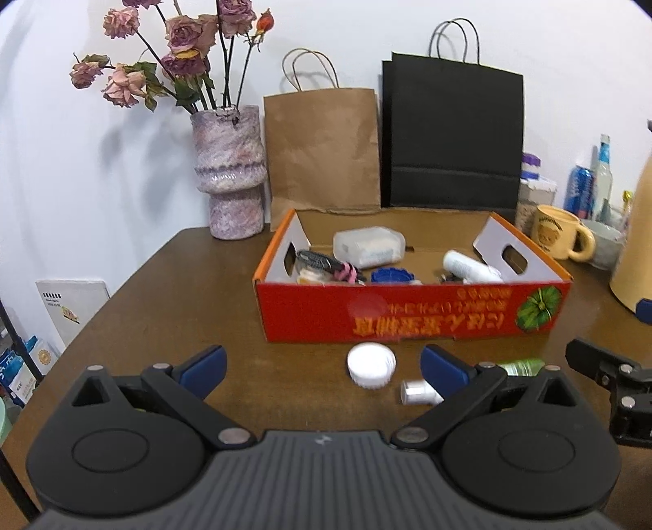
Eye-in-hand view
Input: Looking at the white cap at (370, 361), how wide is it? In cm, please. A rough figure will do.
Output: 4 cm wide.
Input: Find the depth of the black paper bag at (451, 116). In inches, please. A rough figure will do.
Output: It's about 17 in away.
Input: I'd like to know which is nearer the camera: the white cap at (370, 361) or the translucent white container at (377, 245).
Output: Going with the white cap.
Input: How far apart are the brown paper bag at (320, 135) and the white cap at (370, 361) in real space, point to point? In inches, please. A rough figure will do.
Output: ~16 in
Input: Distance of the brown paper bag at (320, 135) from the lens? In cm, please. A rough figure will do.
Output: 51 cm, roughly.
